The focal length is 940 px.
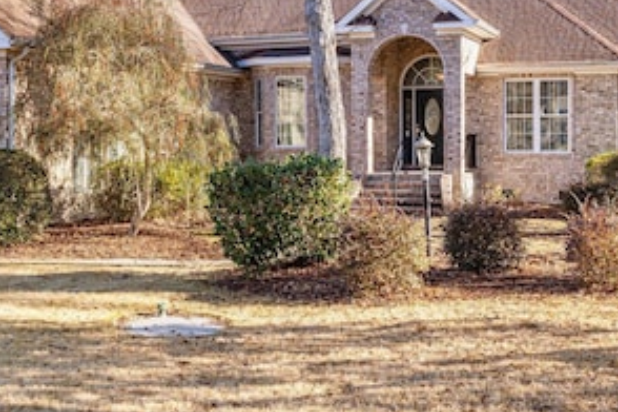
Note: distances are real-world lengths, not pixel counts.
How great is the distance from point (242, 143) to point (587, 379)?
1527 cm

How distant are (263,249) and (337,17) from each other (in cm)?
1067

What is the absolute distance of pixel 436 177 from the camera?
20005 millimetres

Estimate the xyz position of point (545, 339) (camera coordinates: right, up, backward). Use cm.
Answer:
(204, -115, -858)

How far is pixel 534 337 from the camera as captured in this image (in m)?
8.66

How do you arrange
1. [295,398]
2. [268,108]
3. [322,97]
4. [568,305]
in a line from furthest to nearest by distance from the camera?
[268,108], [322,97], [568,305], [295,398]

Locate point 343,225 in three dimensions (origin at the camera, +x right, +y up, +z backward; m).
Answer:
(0.42, -0.24, -11.79)

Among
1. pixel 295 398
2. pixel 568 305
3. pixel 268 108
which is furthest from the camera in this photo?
pixel 268 108

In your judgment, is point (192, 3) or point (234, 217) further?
point (192, 3)

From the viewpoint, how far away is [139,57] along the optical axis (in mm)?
15213

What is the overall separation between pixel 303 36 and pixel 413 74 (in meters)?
3.00

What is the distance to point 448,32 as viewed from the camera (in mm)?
19463

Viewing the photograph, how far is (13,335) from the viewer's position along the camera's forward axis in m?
8.49

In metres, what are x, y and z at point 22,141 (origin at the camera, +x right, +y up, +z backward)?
(-4.95, 1.09, -15.80)

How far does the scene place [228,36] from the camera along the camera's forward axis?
22.2 m

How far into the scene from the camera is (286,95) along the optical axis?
21.8 meters

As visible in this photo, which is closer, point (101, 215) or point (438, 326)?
point (438, 326)

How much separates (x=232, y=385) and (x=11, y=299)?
176 inches

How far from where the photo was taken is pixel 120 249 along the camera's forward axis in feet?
48.2

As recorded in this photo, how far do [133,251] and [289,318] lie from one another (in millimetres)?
5590

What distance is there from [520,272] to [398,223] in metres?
2.24

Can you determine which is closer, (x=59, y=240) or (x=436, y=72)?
(x=59, y=240)

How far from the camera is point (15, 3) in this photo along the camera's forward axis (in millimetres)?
16491
